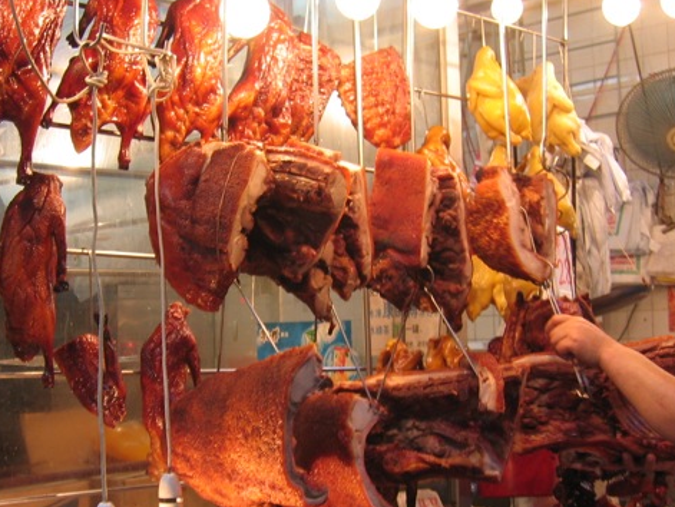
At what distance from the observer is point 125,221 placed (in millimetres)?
4276

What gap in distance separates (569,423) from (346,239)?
47.0 inches

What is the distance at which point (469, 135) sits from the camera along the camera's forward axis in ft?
26.8

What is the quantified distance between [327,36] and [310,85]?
189cm

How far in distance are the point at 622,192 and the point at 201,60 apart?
4.47m

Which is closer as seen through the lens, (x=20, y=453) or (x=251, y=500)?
(x=251, y=500)

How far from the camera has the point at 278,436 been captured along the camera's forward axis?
2729 mm

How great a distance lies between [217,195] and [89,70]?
59cm

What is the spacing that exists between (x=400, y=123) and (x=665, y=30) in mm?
5565

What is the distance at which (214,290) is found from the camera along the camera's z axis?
2.83 metres

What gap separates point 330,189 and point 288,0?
2.87 m

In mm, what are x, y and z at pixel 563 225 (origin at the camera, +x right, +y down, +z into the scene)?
(1034, -125, 4652)

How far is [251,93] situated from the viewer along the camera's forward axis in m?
3.43

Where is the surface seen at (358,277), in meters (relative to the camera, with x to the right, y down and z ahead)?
(0.07, 0.07, 3.11)

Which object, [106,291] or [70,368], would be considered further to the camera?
[106,291]

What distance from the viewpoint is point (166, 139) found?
328cm

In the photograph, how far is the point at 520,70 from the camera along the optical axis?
29.1ft

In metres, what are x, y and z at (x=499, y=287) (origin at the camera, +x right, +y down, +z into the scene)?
(0.70, 0.15, 4.41)

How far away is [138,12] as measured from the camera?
3254mm

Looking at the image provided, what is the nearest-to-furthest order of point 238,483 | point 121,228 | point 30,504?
point 238,483, point 30,504, point 121,228

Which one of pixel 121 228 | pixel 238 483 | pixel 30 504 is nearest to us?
pixel 238 483

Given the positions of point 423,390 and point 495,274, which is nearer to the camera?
point 423,390

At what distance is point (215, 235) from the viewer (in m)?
2.75
